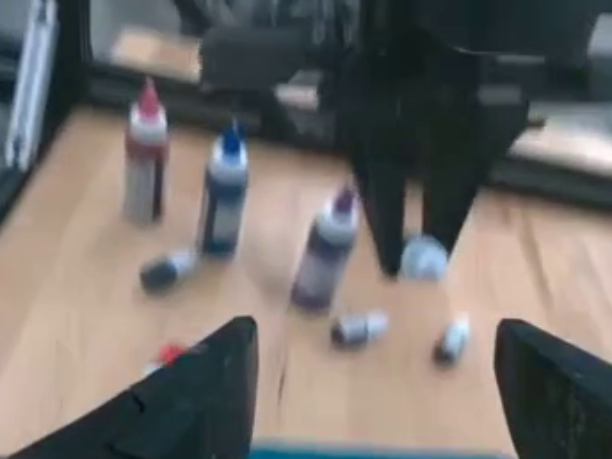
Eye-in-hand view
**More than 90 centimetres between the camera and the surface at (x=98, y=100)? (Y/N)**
N

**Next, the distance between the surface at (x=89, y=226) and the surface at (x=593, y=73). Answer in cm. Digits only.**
39.1

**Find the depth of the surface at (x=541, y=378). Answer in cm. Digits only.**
8.3

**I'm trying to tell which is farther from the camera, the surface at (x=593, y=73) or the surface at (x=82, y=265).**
surface at (x=82, y=265)

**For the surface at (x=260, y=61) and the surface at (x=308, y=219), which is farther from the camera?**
surface at (x=308, y=219)

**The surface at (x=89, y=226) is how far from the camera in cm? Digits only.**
48.1

